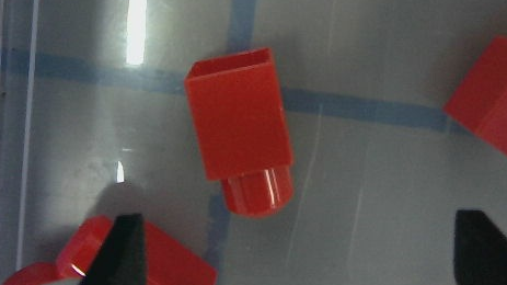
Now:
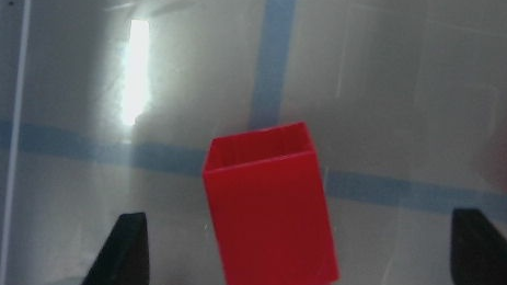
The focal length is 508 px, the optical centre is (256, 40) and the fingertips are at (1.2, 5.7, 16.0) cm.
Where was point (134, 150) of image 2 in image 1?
[130, 74]
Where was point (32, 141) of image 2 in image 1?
[46, 68]
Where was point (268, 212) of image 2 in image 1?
[236, 111]
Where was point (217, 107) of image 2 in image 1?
[199, 37]
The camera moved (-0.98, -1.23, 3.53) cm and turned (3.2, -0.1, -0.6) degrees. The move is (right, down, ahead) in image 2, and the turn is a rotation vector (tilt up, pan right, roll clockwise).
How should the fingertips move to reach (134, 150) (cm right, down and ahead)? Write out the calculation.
In image 1: (130, 74)
Lens distortion: small
With the camera's turn undone = (130, 74) rotated by (-3.2, 0.1, 0.6) degrees = (130, 101)
Parallax in y = 101 - 150 = -49 px
Pixels from centre = 101 - 40 = 61 px
Depth = (focal length * move down - pixels from centre * move ahead) / parallax = (508 * (-1.23) - 61 * 3.53) / (-49) = (-624.84 - 215.33) / (-49) = -840.17 / (-49) = 17.1 cm
Right of the camera = (x - centre x) * depth / focal length = (134 - 256) * 17.1 / 508 = -4.1 cm
Down from the camera = (y - centre y) * depth / focal length = (150 - 40) * 17.1 / 508 = 3.7 cm
From the fingertips = (right, down, depth) - fingertips = (-4.1, 3.7, 17.1) - (1.2, 5.7, 16.0) = (-5.3, -2.0, 1.1) cm
Is that point where the fingertips would close? no
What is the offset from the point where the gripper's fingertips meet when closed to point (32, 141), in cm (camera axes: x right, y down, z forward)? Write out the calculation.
In image 1: (46, 68)
Lens distortion: small
With the camera's turn undone = (46, 68) rotated by (-3.2, 0.1, 0.6) degrees = (46, 94)
Parallax in y = 94 - 141 = -47 px
Pixels from centre = 94 - 40 = 54 px
Depth = (focal length * move down - pixels from centre * move ahead) / parallax = (508 * (-1.23) - 54 * 3.53) / (-47) = (-624.84 - 190.62) / (-47) = -815.46 / (-47) = 17.4 cm
Right of the camera = (x - centre x) * depth / focal length = (32 - 256) * 17.4 / 508 = -7.7 cm
Down from the camera = (y - centre y) * depth / focal length = (141 - 40) * 17.4 / 508 = 3.5 cm
From the fingertips = (right, down, depth) - fingertips = (-7.7, 3.5, 17.4) - (1.2, 5.7, 16.0) = (-8.9, -2.2, 1.4) cm
Is that point where the fingertips would close? no
